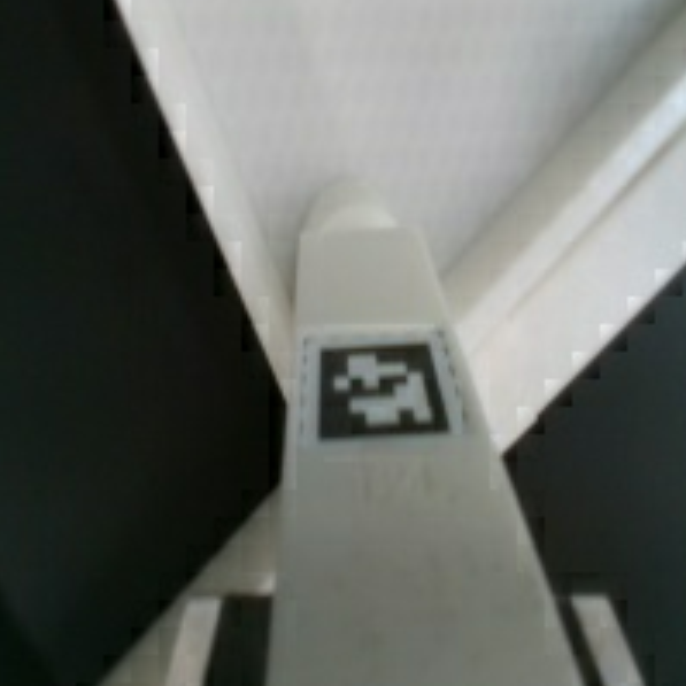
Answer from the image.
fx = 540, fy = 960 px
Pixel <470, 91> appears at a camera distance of 0.167 m.
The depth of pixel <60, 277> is 0.166 m.
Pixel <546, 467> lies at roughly 0.196 m from the camera.
